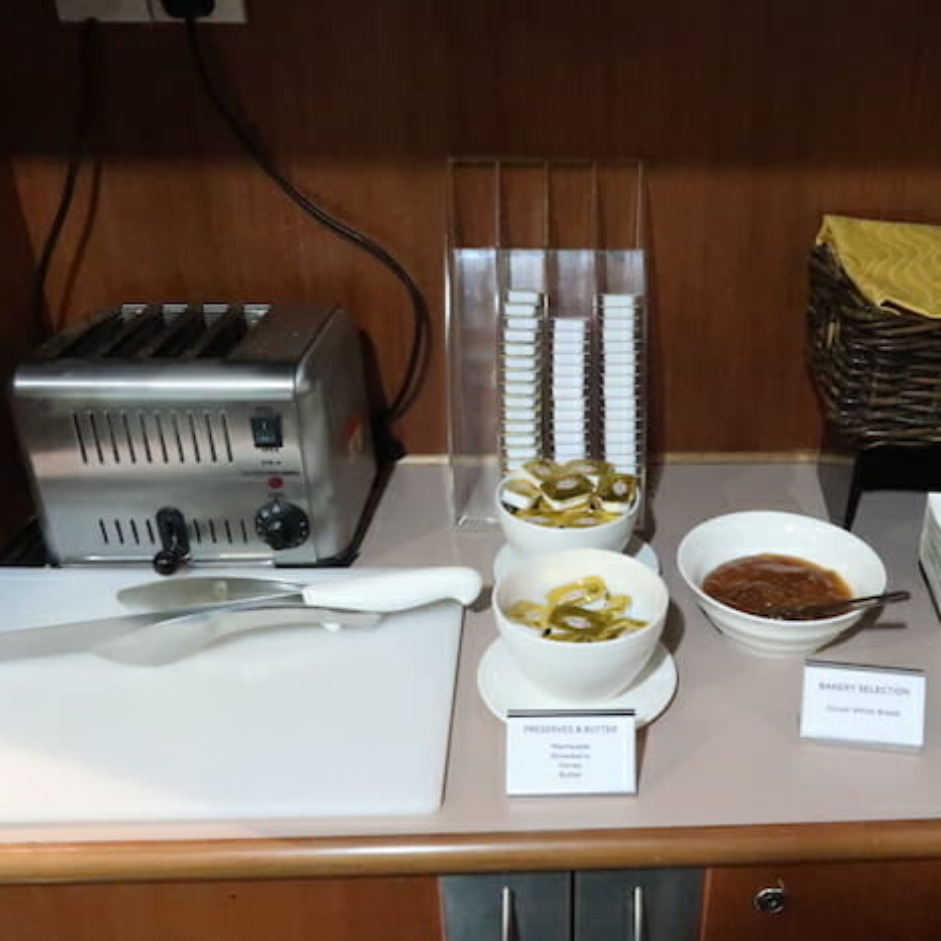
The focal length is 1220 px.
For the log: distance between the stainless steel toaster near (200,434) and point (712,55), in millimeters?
602 mm
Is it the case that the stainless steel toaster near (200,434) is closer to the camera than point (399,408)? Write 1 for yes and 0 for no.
1
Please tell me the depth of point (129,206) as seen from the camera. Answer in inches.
48 in
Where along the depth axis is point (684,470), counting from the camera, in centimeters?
135 cm
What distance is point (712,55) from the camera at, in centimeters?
118 cm
